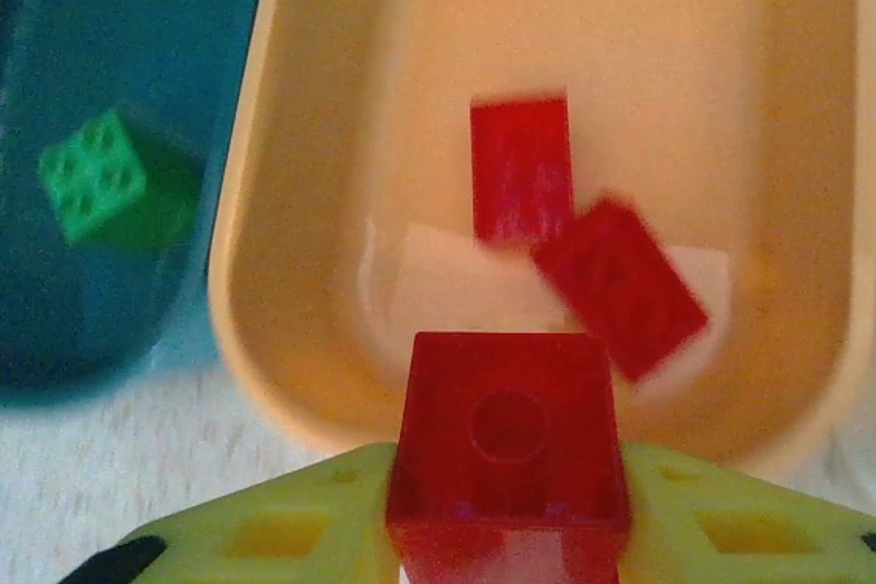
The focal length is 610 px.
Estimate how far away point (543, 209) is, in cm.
18.6
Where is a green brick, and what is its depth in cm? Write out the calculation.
Position in the image: (121, 188)
Edge pixels: (110, 247), (127, 121)
Apparent size = √((127 - 110)² + (247 - 121)²) = 127 px
Physical size ≈ 4.4 cm
Depth = focal length × physical size / apparent size = 610 × 4.4 / 127 = 21.1 cm
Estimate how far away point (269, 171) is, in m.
0.173
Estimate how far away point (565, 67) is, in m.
0.221
